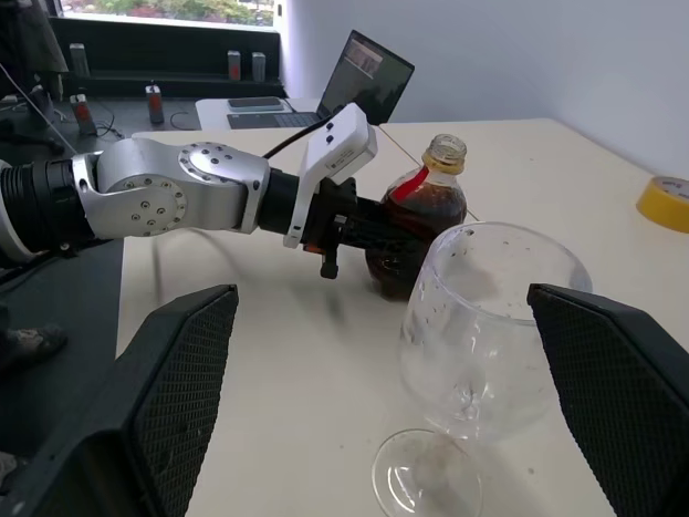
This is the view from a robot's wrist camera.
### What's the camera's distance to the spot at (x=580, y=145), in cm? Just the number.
75.3

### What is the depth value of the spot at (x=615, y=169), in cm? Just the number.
68.7

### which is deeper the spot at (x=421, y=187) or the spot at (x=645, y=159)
spot at (x=645, y=159)

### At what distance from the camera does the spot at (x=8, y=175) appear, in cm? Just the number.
28.3

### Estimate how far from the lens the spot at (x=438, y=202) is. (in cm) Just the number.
33.7

